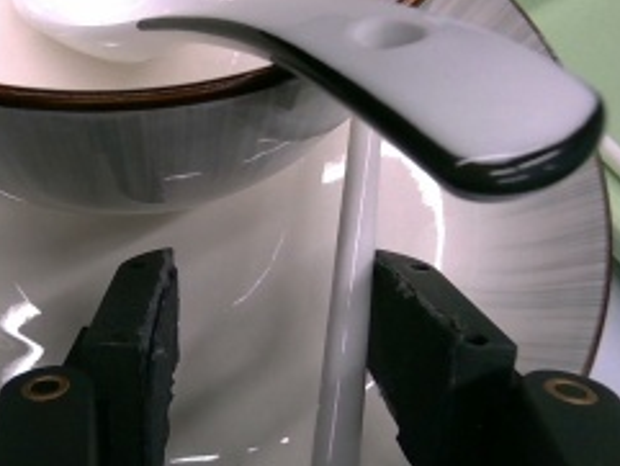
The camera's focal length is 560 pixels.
- In terms of distance from the camera, by what margin does the surface at x=75, y=11 exceed the white chopstick at pixel x=348, y=377 (millimetres)? Leave out the unit.
= 43
- In terms of distance from the camera, by what margin does the surface at x=353, y=305 exceed the surface at x=75, y=382 (millimetres)? Leave out the unit.
= 27
- Depth estimate for the bowl at pixel x=68, y=145, please. I need it in millimetres. Leave out the unit.
= 66
- What's the range from the camera to the surface at x=397, y=351 (millimetres)? Leave out the unit.
= 84
